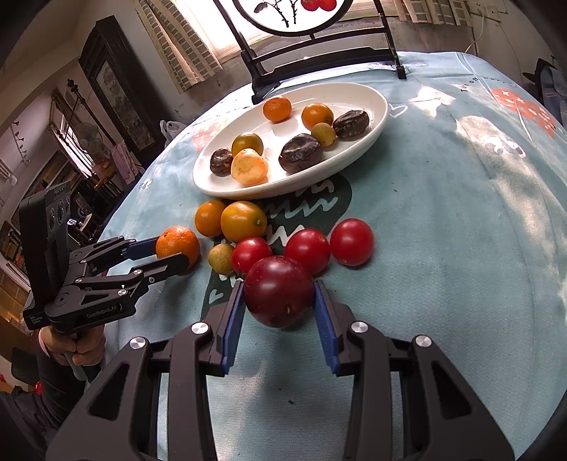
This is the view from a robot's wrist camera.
Operator: Who's closer to the camera, the surface at (x=375, y=254) or the surface at (x=322, y=309)?
Robot: The surface at (x=322, y=309)
Operator: Who's closer to the camera, the surface at (x=294, y=252) or the surface at (x=168, y=233)?
Robot: The surface at (x=294, y=252)
Operator: Who's closer to the camera, the surface at (x=232, y=276) or the surface at (x=367, y=299)?
Robot: The surface at (x=367, y=299)
